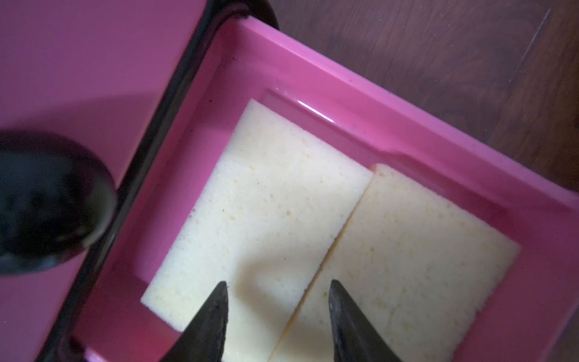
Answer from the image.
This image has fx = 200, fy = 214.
Query: Need to know: does aligning with the pink plastic drawer at pixel [391, 132] require a leftward move of the jaws? Return a boolean.
Result: false
Query: Based on the wrist camera image, which vertical direction must the end effector shift to point directly at the pink plastic drawer at pixel [391, 132]?
Result: Nudge it up.
Query: The pink plastic drawer at pixel [391, 132] is how far from the camera? Answer in cm.
Result: 10.3 centimetres or so.
